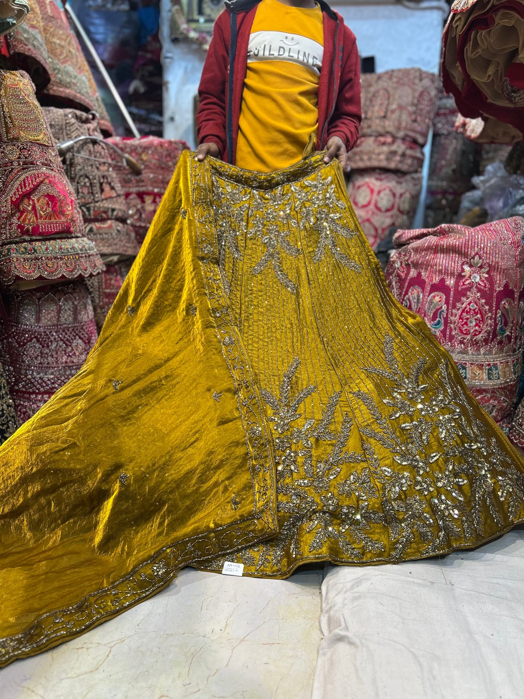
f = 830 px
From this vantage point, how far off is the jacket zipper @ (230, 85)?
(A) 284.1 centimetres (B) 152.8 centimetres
(A)

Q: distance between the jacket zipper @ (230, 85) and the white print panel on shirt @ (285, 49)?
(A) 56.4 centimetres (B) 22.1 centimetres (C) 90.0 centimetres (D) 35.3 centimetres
(B)

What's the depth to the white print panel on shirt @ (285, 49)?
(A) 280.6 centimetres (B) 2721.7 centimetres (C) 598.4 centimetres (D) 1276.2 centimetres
(A)

